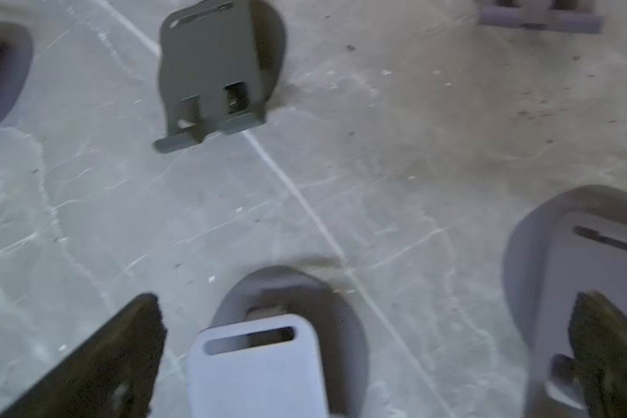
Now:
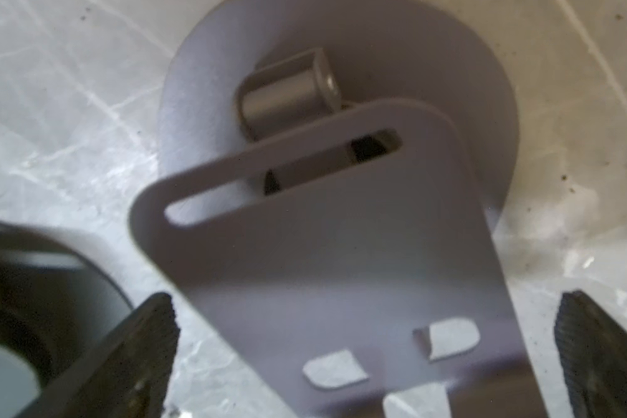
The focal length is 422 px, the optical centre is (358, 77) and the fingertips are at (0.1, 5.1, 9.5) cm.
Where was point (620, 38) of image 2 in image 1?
[398, 317]
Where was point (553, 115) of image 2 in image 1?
[376, 360]
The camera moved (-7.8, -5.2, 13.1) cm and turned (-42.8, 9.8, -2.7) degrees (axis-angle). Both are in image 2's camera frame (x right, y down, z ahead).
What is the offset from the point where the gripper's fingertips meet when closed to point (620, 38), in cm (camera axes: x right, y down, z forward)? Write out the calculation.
Same point in image 1: (398, 317)
Lens distortion: small
With the camera's turn undone = (398, 317) rotated by (42.8, -9.8, 2.7) degrees = (319, -23)
Disparity in x = 319 - 620 = -301 px
Pixels from centre = 319 - 358 = -39 px
Depth = (focal length · move right - pixels from centre · move ahead) / disparity = (422 · (-7.8) - (-39) · 13.1) / (-301) = (-3291.6 - (-510.9)) / (-301) = -2780.7 / (-301) = 9.2 cm
Right of the camera = (x - centre x) · depth / focal length = (620 - 358) · 9.2 / 422 = 5.7 cm
Down from the camera = (y - centre y) · depth / focal length = (38 - 77) · 9.2 / 422 = -0.9 cm
Offset = (right, down, depth) - fingertips = (5.7, -0.9, 9.2) - (0.1, 5.1, 9.5) = (5.6, -6.0, -0.3) cm
Between the fingers? no
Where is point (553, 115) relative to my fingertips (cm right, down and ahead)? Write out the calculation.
Same point in image 1: (376, 360)
Lens distortion: small
With the camera's turn undone = (376, 360) rotated by (42.8, -9.8, 2.7) degrees = (299, 9)
Disparity in x = 299 - 553 = -254 px
Pixels from centre = 299 - 358 = -59 px
Depth = (focal length · move right - pixels from centre · move ahead) / disparity = (422 · (-7.8) - (-59) · 13.1) / (-254) = (-3291.6 - (-772.9)) / (-254) = -2518.7 / (-254) = 9.9 cm
Right of the camera = (x - centre x) · depth / focal length = (553 - 358) · 9.9 / 422 = 4.6 cm
Down from the camera = (y - centre y) · depth / focal length = (115 - 77) · 9.9 / 422 = 0.9 cm
Offset = (right, down, depth) - fingertips = (4.6, 0.9, 9.9) - (0.1, 5.1, 9.5) = (4.5, -4.2, 0.4) cm
Between the fingers? no
